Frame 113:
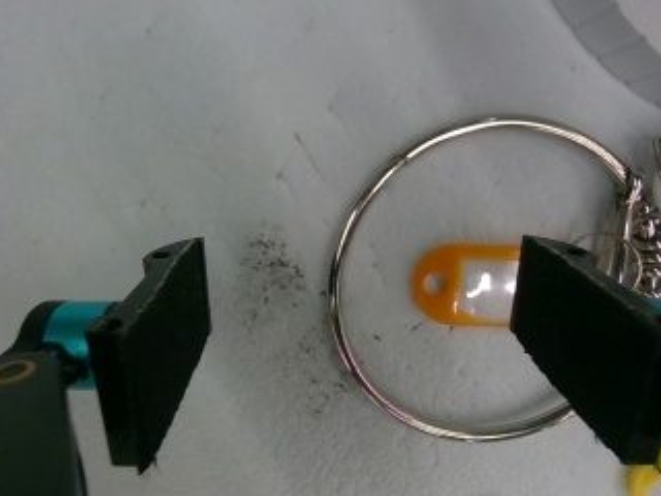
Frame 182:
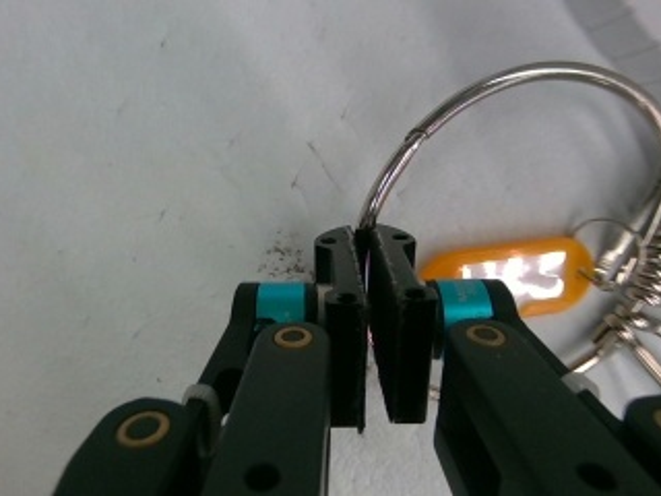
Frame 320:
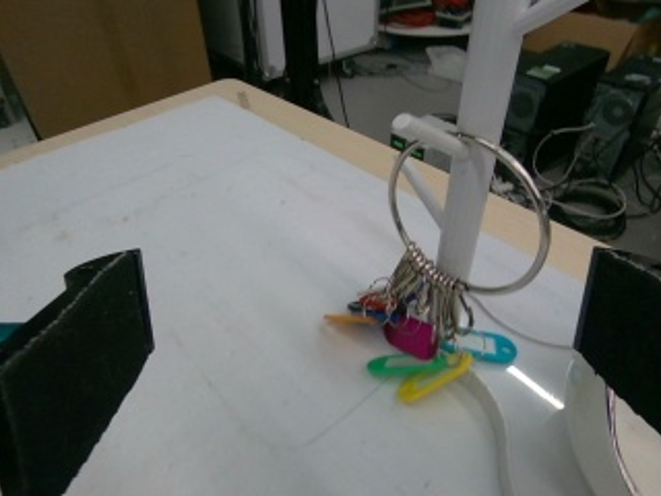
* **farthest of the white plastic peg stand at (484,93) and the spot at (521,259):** the spot at (521,259)
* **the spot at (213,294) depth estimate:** 33 cm
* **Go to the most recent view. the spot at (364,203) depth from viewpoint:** 40 cm
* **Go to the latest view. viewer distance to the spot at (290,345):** 29 cm
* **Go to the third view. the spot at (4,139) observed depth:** 169 cm
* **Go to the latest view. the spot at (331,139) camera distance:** 51 cm
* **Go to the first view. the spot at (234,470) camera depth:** 12 cm
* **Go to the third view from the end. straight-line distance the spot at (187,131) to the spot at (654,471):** 16 cm
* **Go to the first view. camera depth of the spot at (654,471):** 13 cm
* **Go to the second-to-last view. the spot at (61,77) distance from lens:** 11 cm
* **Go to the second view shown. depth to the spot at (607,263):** 13 cm
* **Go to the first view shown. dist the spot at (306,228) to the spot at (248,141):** 3 cm
